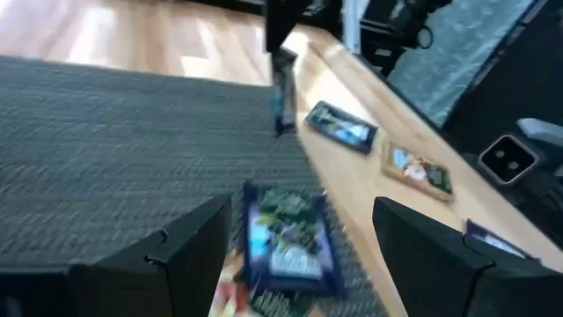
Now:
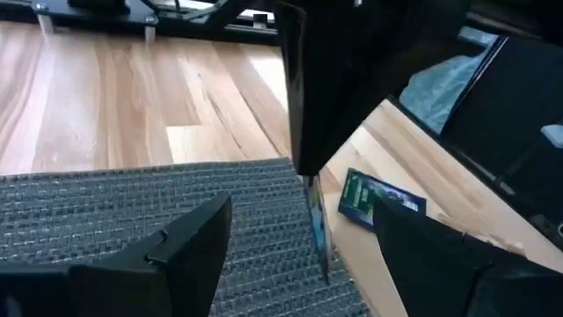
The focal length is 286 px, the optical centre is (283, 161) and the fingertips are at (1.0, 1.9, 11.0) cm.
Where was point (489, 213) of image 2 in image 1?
[429, 145]
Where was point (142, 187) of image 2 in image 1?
[161, 85]
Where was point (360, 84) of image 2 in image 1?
out of view
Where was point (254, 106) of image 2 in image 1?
[252, 55]
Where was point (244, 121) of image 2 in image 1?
[241, 61]
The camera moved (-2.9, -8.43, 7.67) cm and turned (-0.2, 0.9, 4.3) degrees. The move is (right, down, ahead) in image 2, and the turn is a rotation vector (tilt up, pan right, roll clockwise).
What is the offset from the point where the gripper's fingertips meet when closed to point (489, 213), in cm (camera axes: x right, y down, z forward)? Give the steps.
Match in image 1: (429, 145)
Lens distortion: small
With the camera's turn undone = (429, 145) rotated by (0.2, -0.9, -4.3) degrees = (422, 133)
Disparity in y = 133 - 213 = -80 px
Pixels from centre = 133 - 161 = -28 px
Depth = (focal length * move down - pixels from centre * move ahead) / disparity = (286 * (-8.43) - (-28) * 7.67) / (-80) = (-2410.98 - (-214.76)) / (-80) = -2196.22 / (-80) = 27.5 cm
Right of the camera: about 20.1 cm
Down from the camera: about 5.1 cm
Offset = (right, down, depth) - fingertips = (20.1, 5.1, 27.5) - (1.0, 1.9, 11.0) = (19.1, 3.2, 16.5) cm
Would the fingertips close on that exact spot? no
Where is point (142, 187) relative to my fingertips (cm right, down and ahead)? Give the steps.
Match in image 1: (161, 85)
Lens distortion: small
With the camera's turn undone = (161, 85) rotated by (0.2, -0.9, -4.3) degrees = (150, 93)
Disparity in y = 93 - 187 = -94 px
Pixels from centre = 93 - 161 = -68 px
Depth = (focal length * move down - pixels from centre * move ahead) / disparity = (286 * (-8.43) - (-68) * 7.67) / (-94) = (-2410.98 - (-521.56)) / (-94) = -1889.42 / (-94) = 20.1 cm
Right of the camera = (x - centre x) * depth / focal length = (142 - 283) * 20.1 / 286 = -9.9 cm
Down from the camera = (y - centre y) * depth / focal length = (187 - 161) * 20.1 / 286 = 1.8 cm
Offset = (right, down, depth) - fingertips = (-9.9, 1.8, 20.1) - (1.0, 1.9, 11.0) = (-10.9, -0.1, 9.1) cm
Would the fingertips close on that exact spot? no
